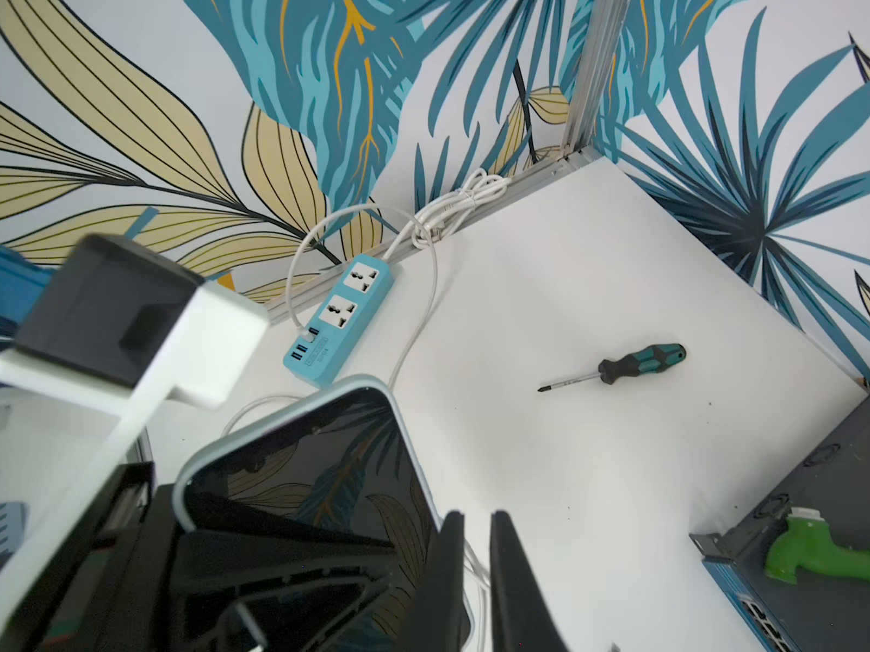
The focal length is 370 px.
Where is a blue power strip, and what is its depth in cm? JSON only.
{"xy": [319, 351], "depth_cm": 40.7}
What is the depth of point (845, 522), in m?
0.319
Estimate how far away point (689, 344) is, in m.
0.448
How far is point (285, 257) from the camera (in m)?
0.489
